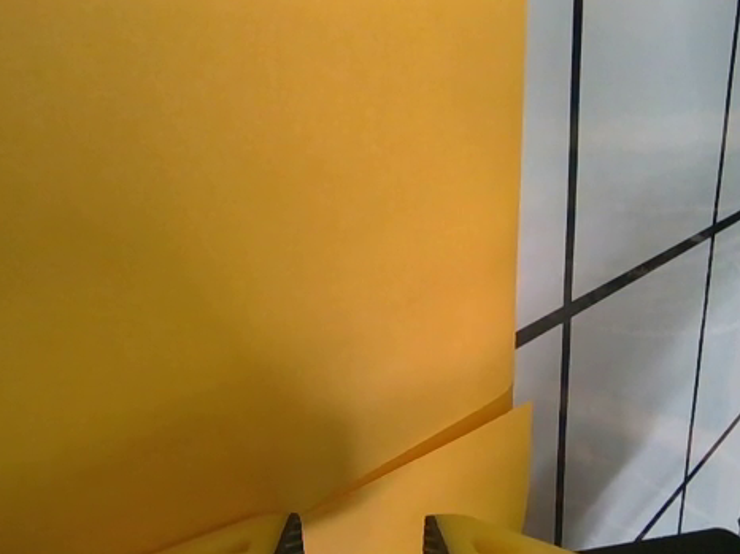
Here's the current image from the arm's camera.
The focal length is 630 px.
(1) depth check: the spot at pixel (108, 40) beyond the spot at pixel (410, 248)? Yes or no?
Solution: no
(2) How far back from the lens is the spot at pixel (404, 62)?
Solution: around 95 mm
(3) Going by depth from the camera, is the spot at pixel (286, 67) the nearer one relative to the spot at pixel (431, 245)? Yes or no?
Solution: yes
